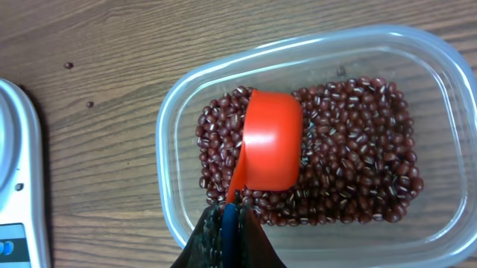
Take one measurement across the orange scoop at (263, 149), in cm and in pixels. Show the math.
Real size ≈ 3.3 cm
Edge pixels: (241, 144), (300, 157)
Size in pixels = √((300 − 241)² + (157 − 144)²) = 60 px
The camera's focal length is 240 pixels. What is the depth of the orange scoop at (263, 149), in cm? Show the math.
Distance from the camera = focal length × real size ÷ size in pixels = 240 × 3.3 ÷ 60 = 13.2 cm
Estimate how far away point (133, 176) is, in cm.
23.0
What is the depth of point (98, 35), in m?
0.25
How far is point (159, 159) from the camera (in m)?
0.14
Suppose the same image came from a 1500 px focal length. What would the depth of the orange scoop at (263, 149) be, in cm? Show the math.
Distance from the camera = focal length × real size ÷ size in pixels = 1500 × 3.3 ÷ 60 = 82.5 cm
